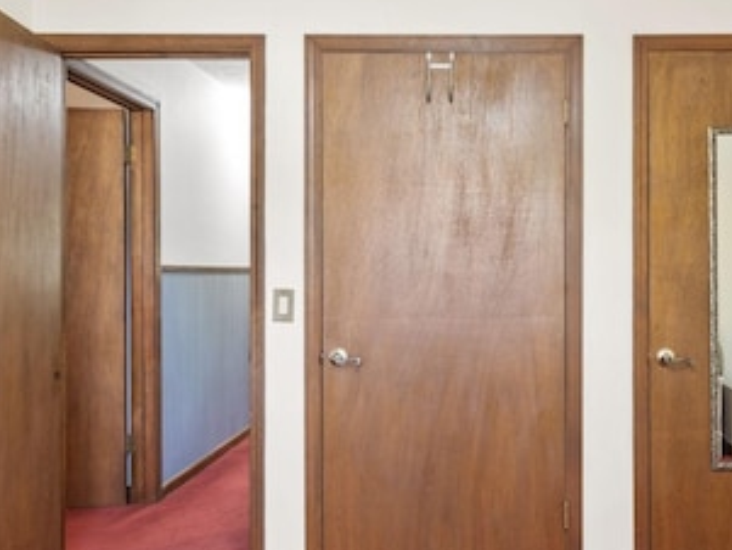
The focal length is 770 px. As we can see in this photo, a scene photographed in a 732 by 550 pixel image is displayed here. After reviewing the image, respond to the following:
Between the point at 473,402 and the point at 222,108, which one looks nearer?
the point at 473,402

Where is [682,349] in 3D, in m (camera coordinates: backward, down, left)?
(-2.67, 0.27, -1.14)

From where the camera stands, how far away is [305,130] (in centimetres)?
280

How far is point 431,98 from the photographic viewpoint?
2759 millimetres

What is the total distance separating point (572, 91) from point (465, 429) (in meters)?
1.28

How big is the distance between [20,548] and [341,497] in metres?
1.05

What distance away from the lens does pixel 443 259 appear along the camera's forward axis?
9.08 ft

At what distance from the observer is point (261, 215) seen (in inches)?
111

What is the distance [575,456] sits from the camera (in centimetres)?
270

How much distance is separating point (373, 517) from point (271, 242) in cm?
107

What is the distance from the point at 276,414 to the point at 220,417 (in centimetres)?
219

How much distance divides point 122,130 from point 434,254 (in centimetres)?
198

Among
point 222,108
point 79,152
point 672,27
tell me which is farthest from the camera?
point 222,108

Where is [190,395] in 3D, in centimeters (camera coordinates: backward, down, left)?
(-446, 68, 97)

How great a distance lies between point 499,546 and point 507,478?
9.8 inches

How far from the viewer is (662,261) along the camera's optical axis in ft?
8.75

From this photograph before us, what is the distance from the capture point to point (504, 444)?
2750 mm

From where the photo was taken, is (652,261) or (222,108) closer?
(652,261)

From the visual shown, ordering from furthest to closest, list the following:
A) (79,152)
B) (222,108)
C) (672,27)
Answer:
(222,108) → (79,152) → (672,27)

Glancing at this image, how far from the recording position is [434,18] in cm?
274

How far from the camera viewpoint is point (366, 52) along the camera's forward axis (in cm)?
278

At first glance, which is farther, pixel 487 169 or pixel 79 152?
pixel 79 152

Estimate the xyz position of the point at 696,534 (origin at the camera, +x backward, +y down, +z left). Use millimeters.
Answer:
(-2668, 935, -1198)
